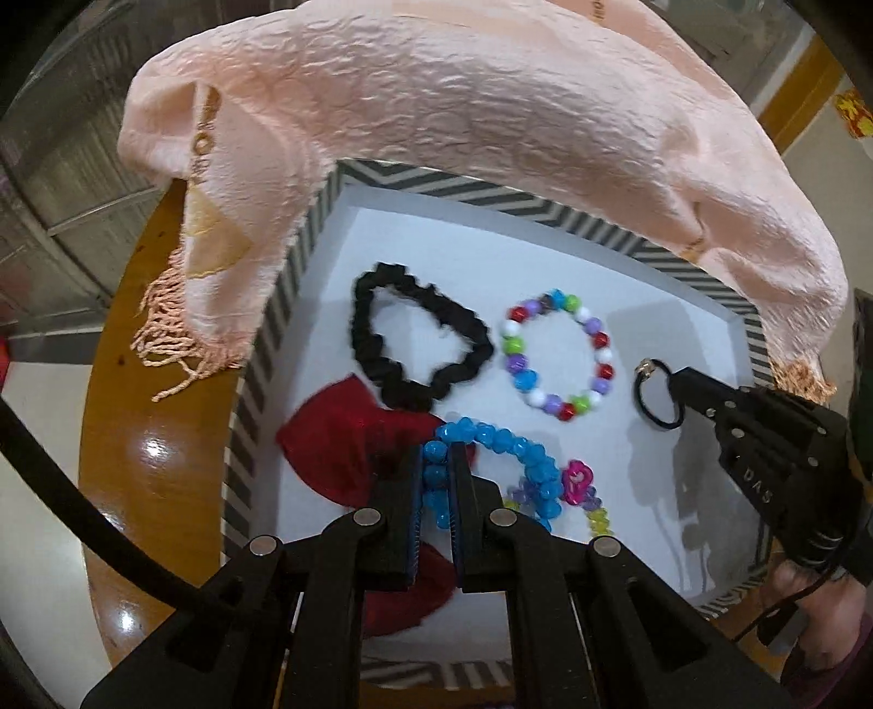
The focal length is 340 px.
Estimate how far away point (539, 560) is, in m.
0.063
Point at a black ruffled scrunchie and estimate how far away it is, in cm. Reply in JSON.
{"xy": [398, 392], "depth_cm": 13.9}
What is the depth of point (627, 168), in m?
0.144
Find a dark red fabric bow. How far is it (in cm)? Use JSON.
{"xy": [341, 439], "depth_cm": 12.2}
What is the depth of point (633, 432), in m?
0.163
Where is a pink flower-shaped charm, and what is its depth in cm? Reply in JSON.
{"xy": [577, 476], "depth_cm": 14.6}
